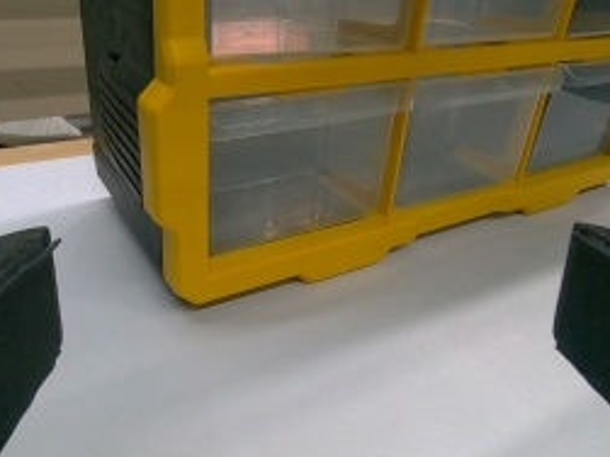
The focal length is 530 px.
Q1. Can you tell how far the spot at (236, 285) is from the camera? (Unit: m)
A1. Approximately 0.260 m.

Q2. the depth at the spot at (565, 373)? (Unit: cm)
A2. Approximately 25.2 cm.

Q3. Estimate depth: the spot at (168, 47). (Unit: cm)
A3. Approximately 19.1 cm.

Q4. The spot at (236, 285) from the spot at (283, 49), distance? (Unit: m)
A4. Approximately 0.114 m.

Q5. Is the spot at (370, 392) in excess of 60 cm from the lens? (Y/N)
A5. N.

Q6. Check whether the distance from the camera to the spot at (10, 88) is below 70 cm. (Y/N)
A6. N.

